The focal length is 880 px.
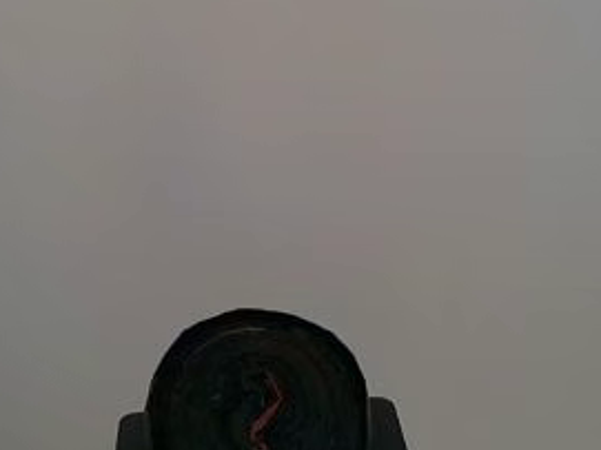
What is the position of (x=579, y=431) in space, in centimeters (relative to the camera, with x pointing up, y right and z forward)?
(-9.8, 13.3, 43.6)

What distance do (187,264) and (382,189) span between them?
0.330 feet

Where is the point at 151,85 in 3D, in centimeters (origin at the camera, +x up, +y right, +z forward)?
(6.5, -6.9, 39.7)

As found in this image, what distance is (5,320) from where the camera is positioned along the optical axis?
441 mm

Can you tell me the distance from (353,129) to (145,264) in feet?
0.398

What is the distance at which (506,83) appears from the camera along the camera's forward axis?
38.5 centimetres

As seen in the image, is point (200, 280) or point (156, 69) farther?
point (200, 280)

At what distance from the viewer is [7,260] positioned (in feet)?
1.412

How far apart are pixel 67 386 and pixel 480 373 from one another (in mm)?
207

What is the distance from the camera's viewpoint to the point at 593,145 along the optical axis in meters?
0.391

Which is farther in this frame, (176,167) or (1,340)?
(1,340)

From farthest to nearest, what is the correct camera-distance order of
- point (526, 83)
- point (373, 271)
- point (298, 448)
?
point (373, 271), point (526, 83), point (298, 448)

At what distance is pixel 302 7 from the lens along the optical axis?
0.380m

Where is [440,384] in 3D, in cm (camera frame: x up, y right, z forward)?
(-7.7, 6.7, 43.4)

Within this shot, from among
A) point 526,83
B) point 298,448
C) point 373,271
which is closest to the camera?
point 298,448

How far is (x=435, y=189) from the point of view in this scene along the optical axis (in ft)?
1.322

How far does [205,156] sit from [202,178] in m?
0.011

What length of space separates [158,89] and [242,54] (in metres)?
0.043

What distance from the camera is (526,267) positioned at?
0.412 m

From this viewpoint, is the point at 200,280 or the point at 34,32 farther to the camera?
the point at 200,280

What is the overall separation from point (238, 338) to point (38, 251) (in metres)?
0.298

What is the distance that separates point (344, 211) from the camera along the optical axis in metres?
0.410

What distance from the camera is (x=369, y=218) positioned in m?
0.410
